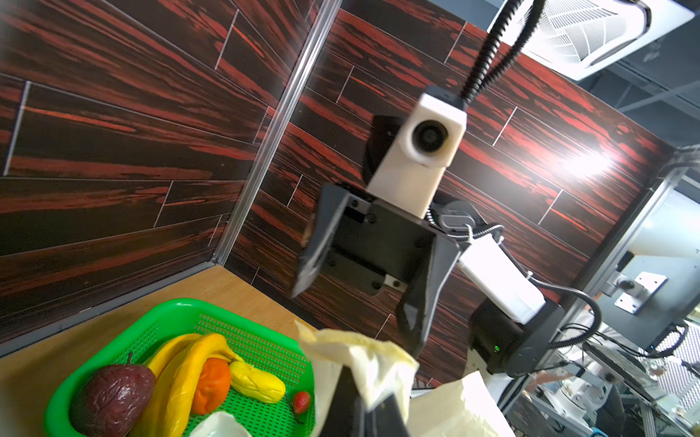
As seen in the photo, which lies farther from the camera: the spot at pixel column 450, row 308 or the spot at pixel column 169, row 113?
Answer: The spot at pixel column 450, row 308
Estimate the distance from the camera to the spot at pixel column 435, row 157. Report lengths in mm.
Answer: About 150 millimetres
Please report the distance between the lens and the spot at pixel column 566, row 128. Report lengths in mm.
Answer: About 653 millimetres
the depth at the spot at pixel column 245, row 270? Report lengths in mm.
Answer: About 836 millimetres
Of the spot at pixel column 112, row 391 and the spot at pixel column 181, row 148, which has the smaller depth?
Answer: The spot at pixel column 112, row 391
